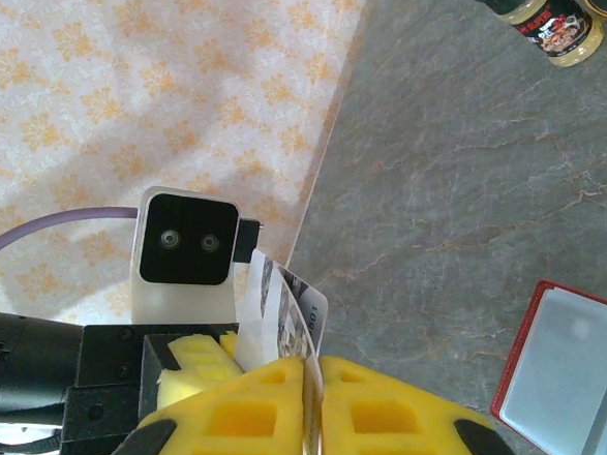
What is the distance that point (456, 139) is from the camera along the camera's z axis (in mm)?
408

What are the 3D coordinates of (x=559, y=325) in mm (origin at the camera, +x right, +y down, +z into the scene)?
(165, 63, 255)

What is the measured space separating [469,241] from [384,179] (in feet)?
0.564

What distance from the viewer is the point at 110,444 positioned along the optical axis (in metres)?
0.169

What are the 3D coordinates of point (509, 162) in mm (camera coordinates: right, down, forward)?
(178, -56, 342)

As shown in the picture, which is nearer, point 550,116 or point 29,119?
point 550,116

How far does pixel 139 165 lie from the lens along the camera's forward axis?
2.133ft

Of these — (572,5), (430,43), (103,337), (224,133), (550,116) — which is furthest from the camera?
(224,133)

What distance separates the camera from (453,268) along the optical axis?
1.192 feet

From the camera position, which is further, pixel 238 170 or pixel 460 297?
pixel 238 170

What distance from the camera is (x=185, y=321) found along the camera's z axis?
197mm

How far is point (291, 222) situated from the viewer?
0.765 meters

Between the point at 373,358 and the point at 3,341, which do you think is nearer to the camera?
the point at 3,341

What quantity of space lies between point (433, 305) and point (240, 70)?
521 mm

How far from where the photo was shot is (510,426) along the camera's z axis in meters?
0.270

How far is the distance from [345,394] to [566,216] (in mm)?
282

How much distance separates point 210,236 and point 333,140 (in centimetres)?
50.5

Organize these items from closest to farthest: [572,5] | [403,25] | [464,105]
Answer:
[572,5] < [464,105] < [403,25]

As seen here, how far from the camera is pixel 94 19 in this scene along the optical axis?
599 millimetres

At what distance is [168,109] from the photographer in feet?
2.151

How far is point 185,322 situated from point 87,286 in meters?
0.533

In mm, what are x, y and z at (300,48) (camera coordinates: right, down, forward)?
(-6, -325, 727)

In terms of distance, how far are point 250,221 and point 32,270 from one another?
0.564 m
